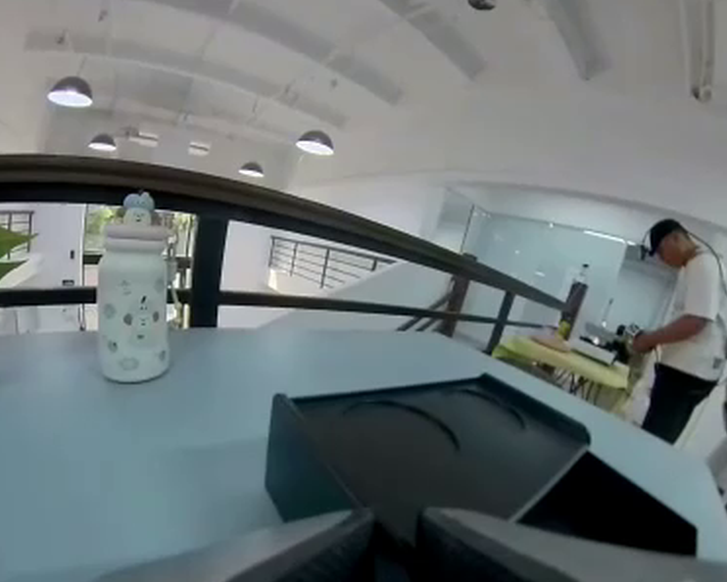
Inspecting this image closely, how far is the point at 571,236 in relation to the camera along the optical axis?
4.269 m

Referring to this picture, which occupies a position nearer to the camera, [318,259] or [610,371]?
[610,371]

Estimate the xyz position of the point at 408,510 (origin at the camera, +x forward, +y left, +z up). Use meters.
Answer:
(0.108, -0.019, -0.098)

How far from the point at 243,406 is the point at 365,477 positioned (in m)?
0.212

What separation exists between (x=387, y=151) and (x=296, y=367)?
5098 millimetres

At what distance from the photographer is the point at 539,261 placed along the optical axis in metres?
4.584

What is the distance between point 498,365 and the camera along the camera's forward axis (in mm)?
717

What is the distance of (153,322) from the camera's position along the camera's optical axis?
0.289m

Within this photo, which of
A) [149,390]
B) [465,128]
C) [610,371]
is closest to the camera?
[149,390]

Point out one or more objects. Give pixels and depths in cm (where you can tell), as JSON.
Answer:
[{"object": "open drawer", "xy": [610, 506], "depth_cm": 16.5}, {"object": "box", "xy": [422, 436], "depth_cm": 17.6}, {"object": "person", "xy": [684, 326]}]

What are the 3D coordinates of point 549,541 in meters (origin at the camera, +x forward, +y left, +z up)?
(0.050, -0.049, -0.063)

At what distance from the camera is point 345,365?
1.583 ft

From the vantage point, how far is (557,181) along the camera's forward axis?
2958 mm

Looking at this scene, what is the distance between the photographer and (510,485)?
135 mm

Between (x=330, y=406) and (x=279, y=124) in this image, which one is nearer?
(x=330, y=406)

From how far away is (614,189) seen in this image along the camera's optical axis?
2.506 m

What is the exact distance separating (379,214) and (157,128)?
447.1cm

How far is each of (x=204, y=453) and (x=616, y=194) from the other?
374.0 cm
